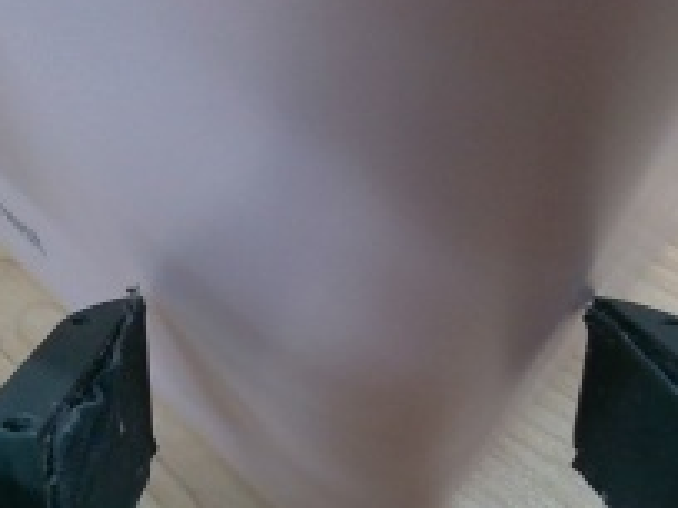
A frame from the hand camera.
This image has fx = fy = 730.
What's the camera depth reading for the spot at (91, 297)? Answer in a sentence.
=> The depth at the spot at (91, 297) is 142 millimetres.
Estimate how far from the lens the spot at (563, 51) is. Answer in a sentence.
=> The distance between the lens and the spot at (563, 51) is 63 millimetres.
From the camera, how far is the spot at (456, 423)? Answer in a sentence.
=> By my estimate, the spot at (456, 423) is 97 millimetres from the camera.
Range to the spot at (71, 393)? Answer in a sentence.
=> The camera sees the spot at (71, 393) at a depth of 70 millimetres.
Is the spot at (260, 390) at a shallower depth than the spot at (310, 151)?
=> No
How far back from the lens is the spot at (470, 396)? Answer in a sentence.
=> The distance between the camera and the spot at (470, 396) comes out to 93 millimetres.
Estimate how far the spot at (310, 151) lies from the spot at (91, 297) in the physical scene. Reply in plain English.
=> Straight-line distance, the spot at (91, 297) to the spot at (310, 151): 83 millimetres.
How long would a straight line from the spot at (260, 390) to the spot at (470, 396) be? Answer in a sentence.
=> A straight line from the spot at (260, 390) to the spot at (470, 396) would be 33 millimetres long.
